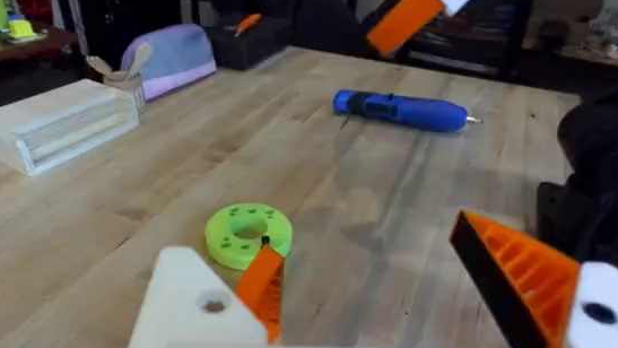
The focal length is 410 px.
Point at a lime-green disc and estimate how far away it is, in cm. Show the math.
Pixel: (243, 222)
Opposite edges: (206, 236), (292, 236)
Span in pixels = 292 − 206 = 86 px
Actual span ≈ 8.7 cm
Depth = focal length × actual span ÷ span in pixels = 410 × 8.7 ÷ 86 = 41.5 cm
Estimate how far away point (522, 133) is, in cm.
65.8
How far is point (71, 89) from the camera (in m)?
0.636
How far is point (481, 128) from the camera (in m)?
0.672
